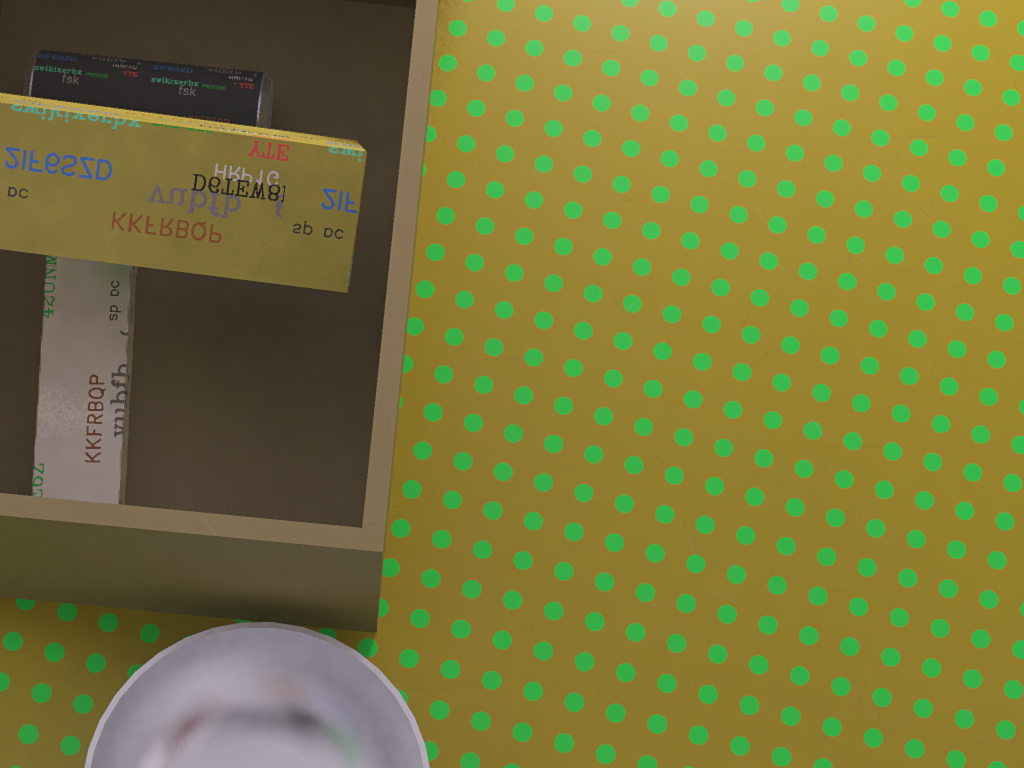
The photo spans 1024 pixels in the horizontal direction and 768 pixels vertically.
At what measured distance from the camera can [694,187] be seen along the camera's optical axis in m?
1.612

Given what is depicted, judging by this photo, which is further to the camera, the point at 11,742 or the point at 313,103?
the point at 313,103

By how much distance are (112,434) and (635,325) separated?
0.982 ft

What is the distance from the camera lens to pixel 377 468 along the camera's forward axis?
1.371m

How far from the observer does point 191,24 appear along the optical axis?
1620mm

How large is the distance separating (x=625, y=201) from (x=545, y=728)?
1.009 ft

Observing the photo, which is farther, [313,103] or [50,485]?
[313,103]

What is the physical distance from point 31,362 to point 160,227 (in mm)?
173

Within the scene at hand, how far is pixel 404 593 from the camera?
1.527 meters

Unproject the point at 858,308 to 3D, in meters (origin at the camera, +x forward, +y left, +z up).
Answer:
(1.595, -0.196, 0.043)

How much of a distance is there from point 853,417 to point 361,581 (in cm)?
32.0

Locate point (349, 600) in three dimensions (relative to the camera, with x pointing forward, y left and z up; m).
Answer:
(1.455, 0.084, -0.112)

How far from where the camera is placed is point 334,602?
1.462 meters

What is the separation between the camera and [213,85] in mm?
1553

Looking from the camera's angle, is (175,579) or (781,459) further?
(781,459)

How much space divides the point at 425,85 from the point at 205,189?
124 millimetres

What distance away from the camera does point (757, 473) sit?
1.560 metres

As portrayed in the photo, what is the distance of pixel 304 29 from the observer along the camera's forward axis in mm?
1624

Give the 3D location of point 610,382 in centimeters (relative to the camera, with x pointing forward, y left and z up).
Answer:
(157.2, -5.5, 0.1)

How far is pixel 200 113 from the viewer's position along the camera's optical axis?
5.080 ft

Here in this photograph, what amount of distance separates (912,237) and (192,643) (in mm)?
474
